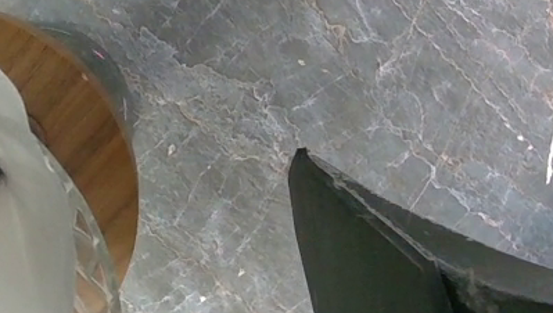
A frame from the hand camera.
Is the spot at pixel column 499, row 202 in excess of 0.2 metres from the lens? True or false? true
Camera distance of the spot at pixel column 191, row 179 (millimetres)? Estimated at 294 millimetres.
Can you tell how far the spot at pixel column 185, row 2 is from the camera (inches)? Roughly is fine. Close to 11 inches.
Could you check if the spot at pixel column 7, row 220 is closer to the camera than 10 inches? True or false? true
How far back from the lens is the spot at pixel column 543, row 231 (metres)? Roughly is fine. The camera is 0.34 metres from the spot at pixel column 543, row 231.
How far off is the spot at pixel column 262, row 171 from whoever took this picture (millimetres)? The camera is 300 millimetres from the spot at pixel column 262, row 171.
